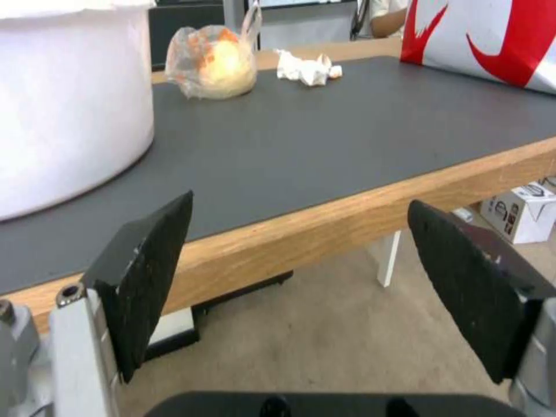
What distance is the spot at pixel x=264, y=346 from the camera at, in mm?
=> 1076 mm.
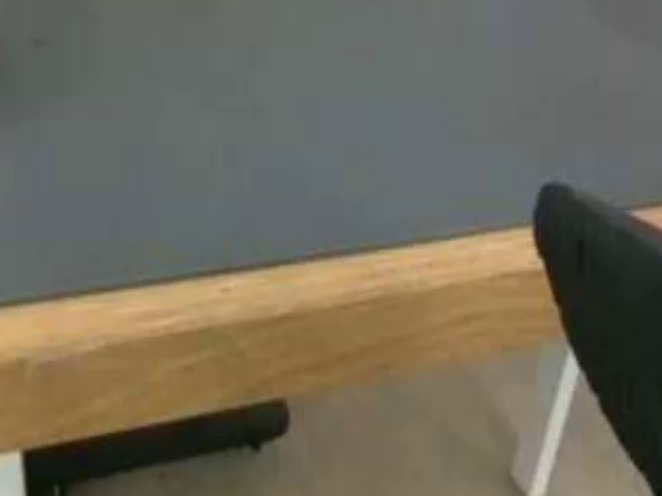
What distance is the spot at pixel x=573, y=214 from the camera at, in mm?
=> 129 mm.
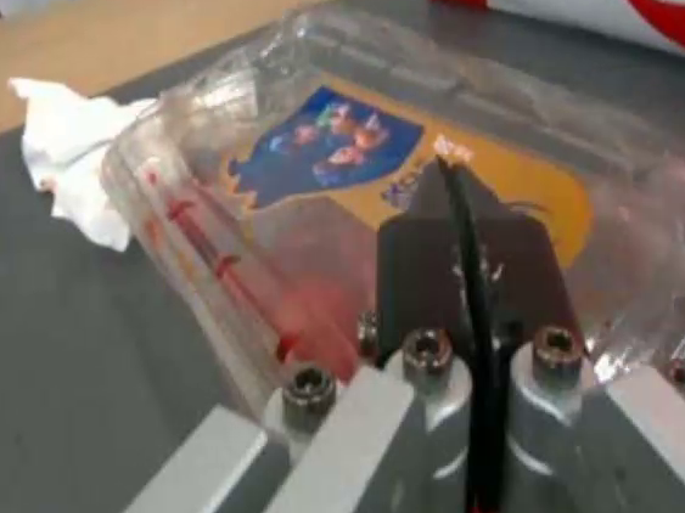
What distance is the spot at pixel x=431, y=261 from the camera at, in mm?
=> 119 mm.
